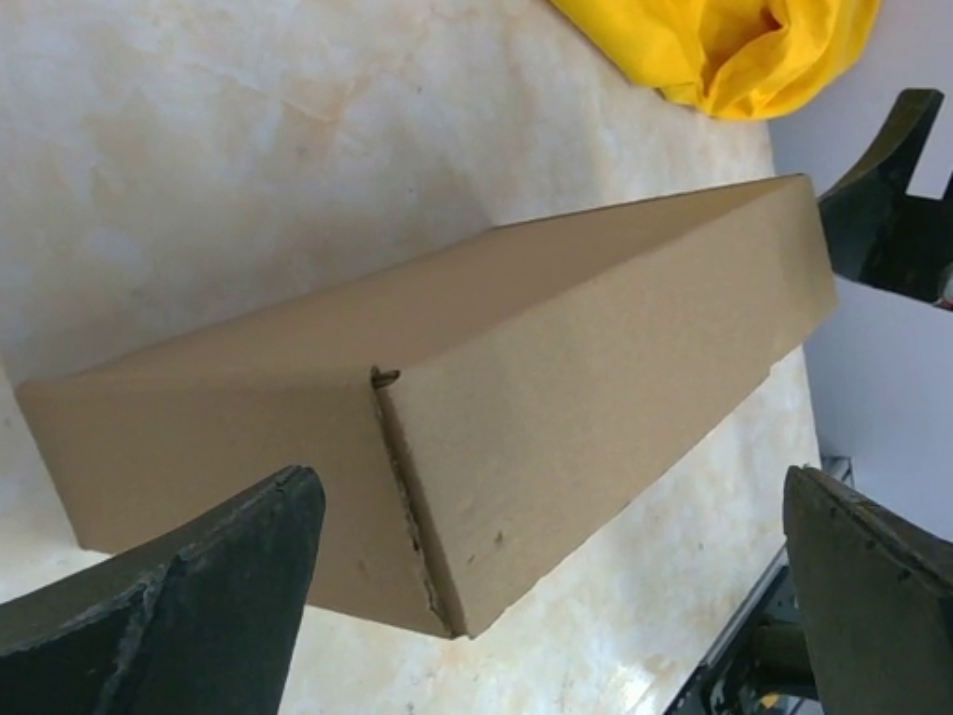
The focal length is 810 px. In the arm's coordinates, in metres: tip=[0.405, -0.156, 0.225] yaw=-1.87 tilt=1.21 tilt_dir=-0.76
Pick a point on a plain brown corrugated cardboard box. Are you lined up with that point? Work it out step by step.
Plain brown corrugated cardboard box: at (488, 384)
Going straight down, the gripper lands at: (457, 487)
Gap right in the picture ≈ 0.009 m
Gap up in the picture ≈ 0.023 m
Picture right, in the arm's axes = (cos(yaw), sin(yaw)) = (cos(-1.87), sin(-1.87)) = (-0.295, -0.956)
Picture up, in the arm's axes = (-sin(yaw), cos(yaw)) = (0.956, -0.295)
Move = gap right × picture right + gap up × picture up = 0.009 × (-0.295, -0.956) + 0.023 × (0.956, -0.295) = (0.019, -0.015) m
Target = tip + move = (0.405, -0.156) + (0.019, -0.015) = (0.424, -0.171) m
Distance to move = √(0.019² + (-0.015)²) = 0.024 m
Lined up (within 0.02 m)? 0.024 ≥ 0.02, so no
